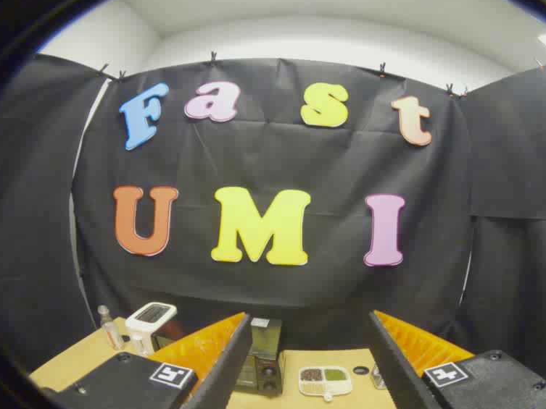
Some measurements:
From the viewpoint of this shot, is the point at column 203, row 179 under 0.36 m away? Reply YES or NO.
NO
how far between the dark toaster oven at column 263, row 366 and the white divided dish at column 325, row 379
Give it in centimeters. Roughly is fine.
about 27 cm
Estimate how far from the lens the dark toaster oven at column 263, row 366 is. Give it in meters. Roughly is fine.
about 0.39 m
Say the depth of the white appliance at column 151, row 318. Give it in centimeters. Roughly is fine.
about 61 cm
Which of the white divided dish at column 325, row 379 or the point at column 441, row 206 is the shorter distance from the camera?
the white divided dish at column 325, row 379
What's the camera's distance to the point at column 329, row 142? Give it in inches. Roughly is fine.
about 34 in
